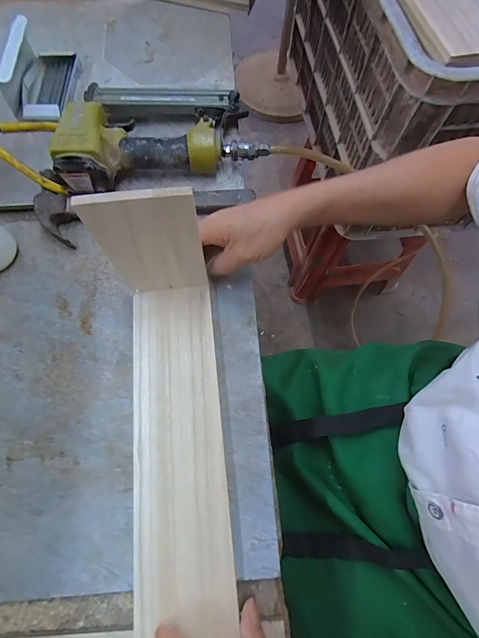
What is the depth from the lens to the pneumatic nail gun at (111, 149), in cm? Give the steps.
Edges: (48, 150), (220, 137)
Real span parallel to the image plane ≈ 22.5 cm
Span in pixels = √((220 − 48)² + (150 − 137)²) = 172 px
Focal length ≈ 320 px
Distance from the camera = focal length × real span ÷ span in pixels = 320 × 22.5 ÷ 172 = 41.9 cm
